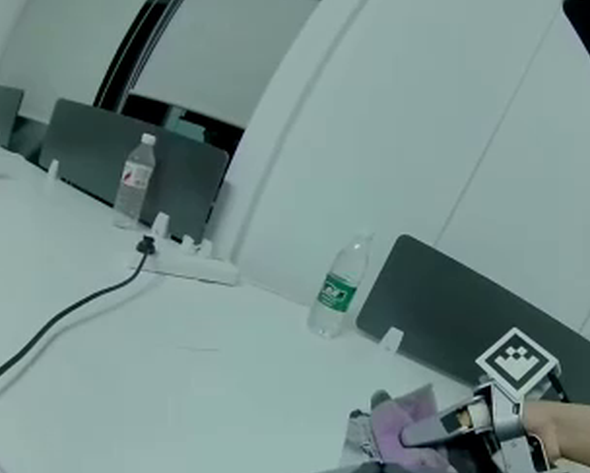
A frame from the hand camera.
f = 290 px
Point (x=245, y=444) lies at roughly 0.237 meters from the camera.
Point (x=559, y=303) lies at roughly 0.567 meters from the camera.
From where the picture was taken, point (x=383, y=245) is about 0.718 meters away.
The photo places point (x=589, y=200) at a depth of 0.553 meters.
